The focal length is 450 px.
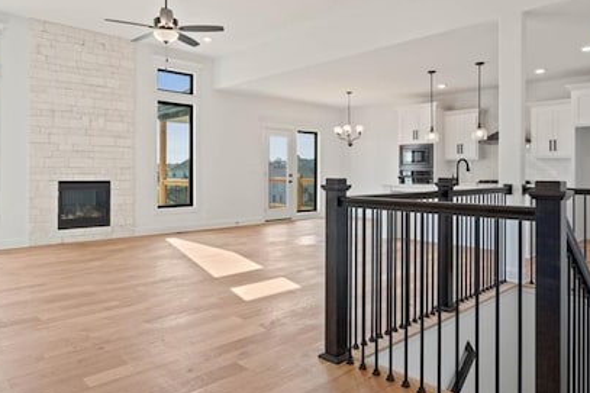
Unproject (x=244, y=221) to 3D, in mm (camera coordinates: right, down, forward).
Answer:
(-1033, 484, 9146)

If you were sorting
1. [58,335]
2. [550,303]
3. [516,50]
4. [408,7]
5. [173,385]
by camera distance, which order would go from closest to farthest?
[550,303], [173,385], [58,335], [516,50], [408,7]

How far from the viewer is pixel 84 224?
697 cm

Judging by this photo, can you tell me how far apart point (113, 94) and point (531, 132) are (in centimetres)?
713

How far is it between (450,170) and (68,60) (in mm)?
7620

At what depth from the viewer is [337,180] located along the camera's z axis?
2609mm

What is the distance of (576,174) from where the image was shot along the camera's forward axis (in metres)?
7.34

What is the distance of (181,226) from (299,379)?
6.07 metres

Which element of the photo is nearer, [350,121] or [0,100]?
[0,100]

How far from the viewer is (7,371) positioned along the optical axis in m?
2.49

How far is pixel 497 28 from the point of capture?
15.9 feet

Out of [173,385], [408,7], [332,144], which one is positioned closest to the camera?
[173,385]

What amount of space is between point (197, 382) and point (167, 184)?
607 cm

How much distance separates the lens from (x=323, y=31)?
6.37 m

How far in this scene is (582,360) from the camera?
2733mm

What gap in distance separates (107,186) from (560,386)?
6.72 m

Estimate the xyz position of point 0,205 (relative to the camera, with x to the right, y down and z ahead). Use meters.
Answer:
(-4.07, 0.11, 6.15)

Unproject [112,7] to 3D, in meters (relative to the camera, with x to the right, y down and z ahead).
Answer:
(-2.42, -2.50, 5.83)

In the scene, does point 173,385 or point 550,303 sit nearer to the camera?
point 550,303

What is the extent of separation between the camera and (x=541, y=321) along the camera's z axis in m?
1.86

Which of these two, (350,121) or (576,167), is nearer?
(576,167)

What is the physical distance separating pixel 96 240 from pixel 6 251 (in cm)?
127

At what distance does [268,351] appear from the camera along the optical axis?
2.81m
